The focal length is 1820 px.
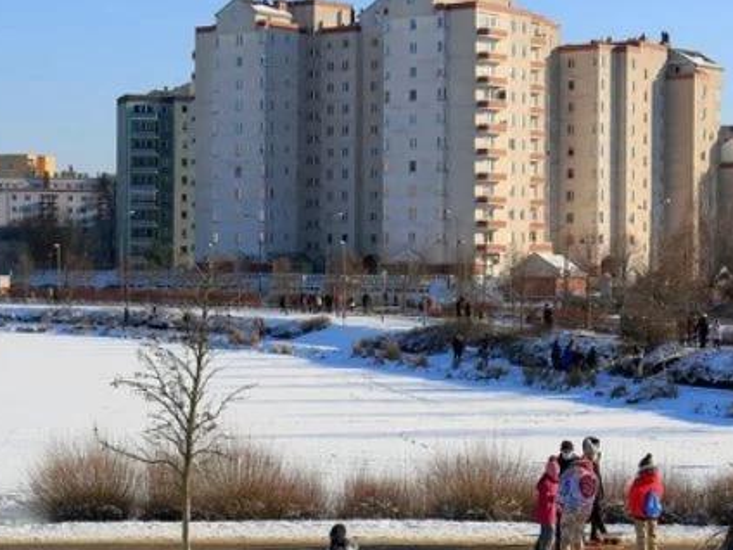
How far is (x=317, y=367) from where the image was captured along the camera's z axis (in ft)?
220

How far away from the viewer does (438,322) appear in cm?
7867

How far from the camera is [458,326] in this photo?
7275cm

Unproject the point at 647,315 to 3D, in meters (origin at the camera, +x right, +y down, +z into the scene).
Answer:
(10.11, 1.46, 65.18)

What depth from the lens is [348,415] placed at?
47.1 meters

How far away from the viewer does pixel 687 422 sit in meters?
46.8

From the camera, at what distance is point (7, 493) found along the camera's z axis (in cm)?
3180

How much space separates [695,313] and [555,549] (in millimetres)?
47853

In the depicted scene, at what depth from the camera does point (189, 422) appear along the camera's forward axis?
21753 mm

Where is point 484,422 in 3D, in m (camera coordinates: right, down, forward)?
(2.96, 3.70, 45.39)

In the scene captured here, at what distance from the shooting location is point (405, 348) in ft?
239

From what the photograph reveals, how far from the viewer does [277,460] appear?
32361 millimetres

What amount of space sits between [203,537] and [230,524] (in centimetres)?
165

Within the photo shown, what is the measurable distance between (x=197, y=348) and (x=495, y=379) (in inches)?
1541

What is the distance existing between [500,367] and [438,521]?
36601mm

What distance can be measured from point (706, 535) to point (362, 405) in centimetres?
2490

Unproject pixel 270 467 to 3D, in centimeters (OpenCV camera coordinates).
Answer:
(-160, 324, 3061)

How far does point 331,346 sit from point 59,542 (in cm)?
5406
